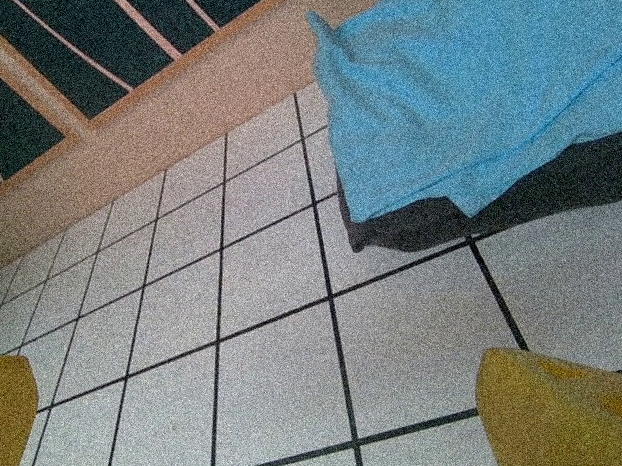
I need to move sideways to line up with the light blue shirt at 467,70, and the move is 14.4 cm to the right.
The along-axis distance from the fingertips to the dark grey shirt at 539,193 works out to 17.1 cm.
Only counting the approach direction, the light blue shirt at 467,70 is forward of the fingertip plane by 24.4 cm.
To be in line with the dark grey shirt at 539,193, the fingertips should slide 16.5 cm to the right.
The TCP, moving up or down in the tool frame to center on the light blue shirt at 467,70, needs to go 1.6 cm up.
